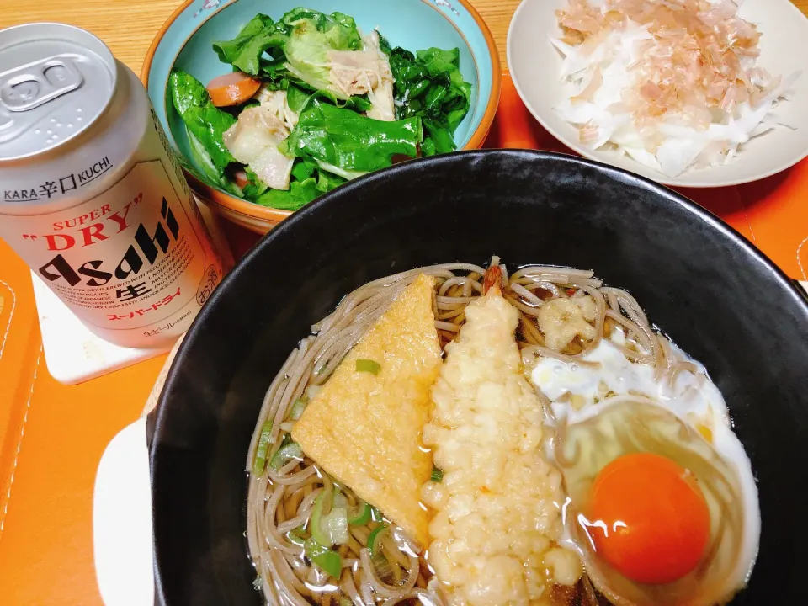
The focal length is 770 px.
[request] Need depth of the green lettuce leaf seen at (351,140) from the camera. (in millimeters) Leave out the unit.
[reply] 311
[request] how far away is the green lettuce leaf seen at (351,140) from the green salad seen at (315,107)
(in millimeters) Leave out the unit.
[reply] 25
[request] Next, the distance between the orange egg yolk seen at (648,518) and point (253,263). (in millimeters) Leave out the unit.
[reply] 154
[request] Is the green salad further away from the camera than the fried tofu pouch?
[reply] yes
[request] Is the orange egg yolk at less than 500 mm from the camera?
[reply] yes
